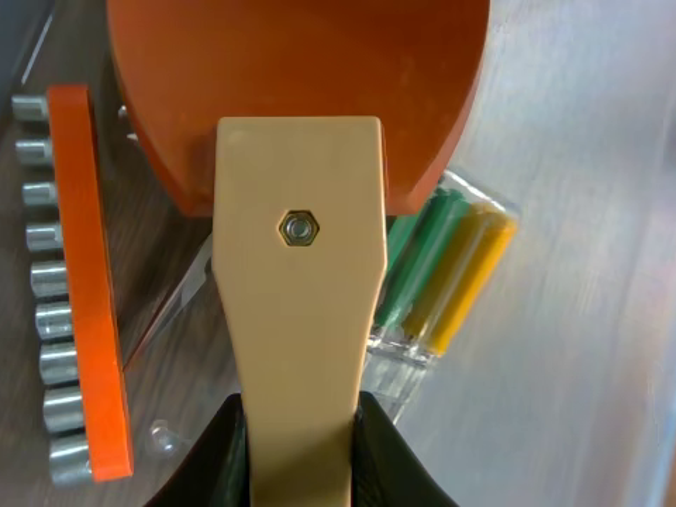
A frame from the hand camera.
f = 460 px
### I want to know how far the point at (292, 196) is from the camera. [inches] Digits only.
3.3

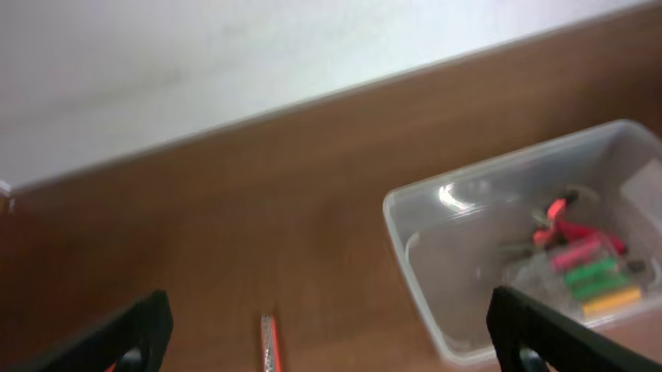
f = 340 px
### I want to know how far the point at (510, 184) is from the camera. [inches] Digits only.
17.3

